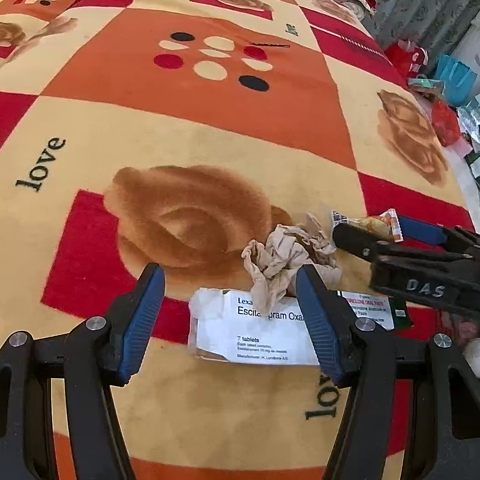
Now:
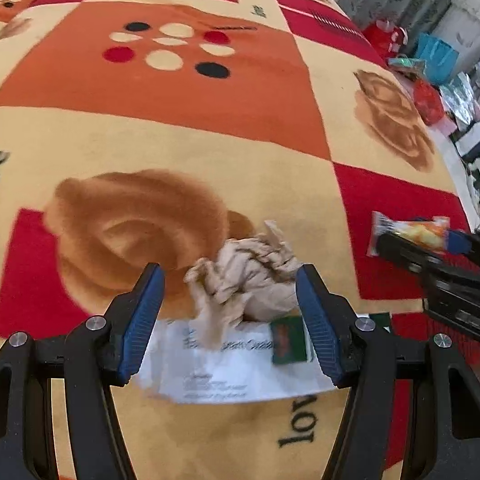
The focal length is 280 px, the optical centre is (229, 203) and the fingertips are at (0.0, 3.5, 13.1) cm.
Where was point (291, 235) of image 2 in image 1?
[325, 226]
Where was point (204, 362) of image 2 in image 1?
[253, 327]
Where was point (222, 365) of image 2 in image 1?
[267, 331]
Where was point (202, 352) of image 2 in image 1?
[252, 319]
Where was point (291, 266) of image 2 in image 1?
[326, 250]
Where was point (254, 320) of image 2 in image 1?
[294, 296]
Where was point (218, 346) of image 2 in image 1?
[266, 314]
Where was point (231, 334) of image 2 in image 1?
[276, 305]
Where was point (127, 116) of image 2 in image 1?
[178, 117]
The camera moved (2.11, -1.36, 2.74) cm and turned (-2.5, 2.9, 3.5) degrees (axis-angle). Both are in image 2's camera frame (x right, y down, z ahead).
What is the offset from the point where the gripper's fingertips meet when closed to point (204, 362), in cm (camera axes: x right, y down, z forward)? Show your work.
In image 1: (253, 327)
Lens distortion: too large to triangulate
Depth ~ 11.3 cm
Right of the camera ~ -1.2 cm
Down from the camera ~ 7.2 cm
Offset = (right, down, depth) - fingertips = (-1.2, 7.2, 11.3) - (0.0, 3.5, 13.1) = (-1.2, 3.7, -1.8) cm
Between the fingers? no
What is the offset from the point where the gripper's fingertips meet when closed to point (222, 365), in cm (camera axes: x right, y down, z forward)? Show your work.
In image 1: (267, 331)
Lens distortion: too large to triangulate
Depth ~ 11.4 cm
Right of the camera ~ -0.3 cm
Down from the camera ~ 7.5 cm
Offset = (right, down, depth) - fingertips = (-0.3, 7.5, 11.4) - (0.0, 3.5, 13.1) = (-0.3, 4.0, -1.7) cm
Between the fingers? no
